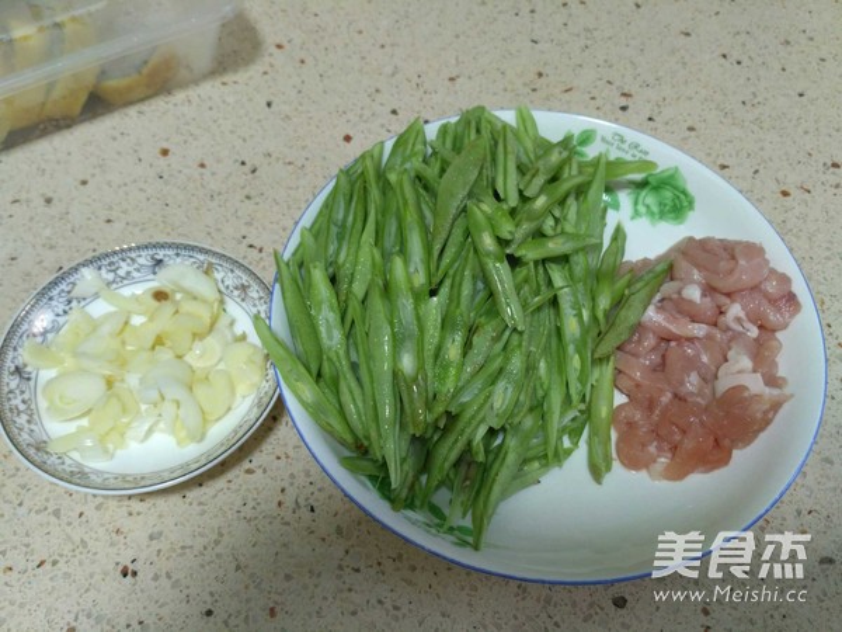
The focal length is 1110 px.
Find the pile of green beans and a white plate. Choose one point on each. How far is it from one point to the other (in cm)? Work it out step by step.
Pile of green beans: pixel (462, 313), depth ≈ 42.7 cm
White plate: pixel (625, 499), depth ≈ 44.0 cm
Difference in the image plane ≈ 9.8 cm
Depth difference = 44.0 - 42.7 = 1.3 cm
Distance = √(difference in the image plane² + depth difference²) = √(9.8² + 1.3²) = 9.9 cm
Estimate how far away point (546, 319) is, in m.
0.44
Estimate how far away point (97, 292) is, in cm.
48.7
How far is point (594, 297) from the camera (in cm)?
45.5
